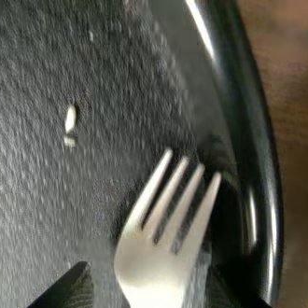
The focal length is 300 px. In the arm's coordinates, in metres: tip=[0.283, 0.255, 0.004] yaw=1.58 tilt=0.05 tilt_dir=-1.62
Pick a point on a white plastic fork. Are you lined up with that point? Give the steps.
White plastic fork: at (157, 252)
Where the gripper would land: (148, 279)
Gap right in the image ≈ 0.002 m
Gap up in the image ≈ 0.009 m
Image right, in the arm's axes = (cos(yaw), sin(yaw)) = (cos(1.58), sin(1.58)) = (-0.009, 1.000)
Image up, in the arm's axes = (-sin(yaw), cos(yaw)) = (-1.000, -0.009)
Move = gap right × image right + gap up × image up = 0.002 × (-0.009, 1.000) + 0.009 × (-1.000, -0.009) = (-0.009, 0.002) m
Target = tip + move = (0.283, 0.255) + (-0.009, 0.002) = (0.274, 0.257) m
Length of the move = √((-0.009)² + 0.002²) = 0.009 m
Lined up (within 0.02 m)? 0.009 < 0.02, so yes
